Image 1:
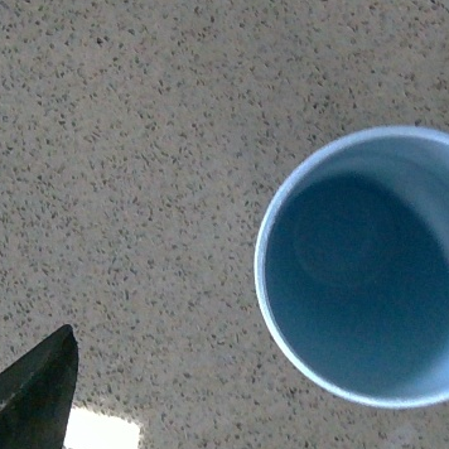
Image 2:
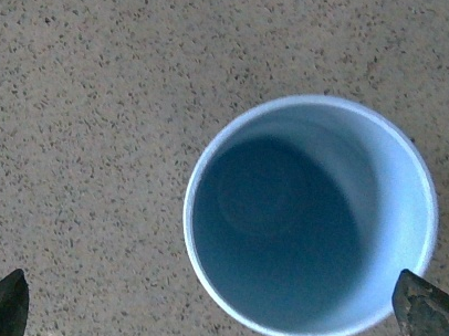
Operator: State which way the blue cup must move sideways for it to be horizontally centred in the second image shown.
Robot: Left.
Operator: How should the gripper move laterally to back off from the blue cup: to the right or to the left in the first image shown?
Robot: Left.
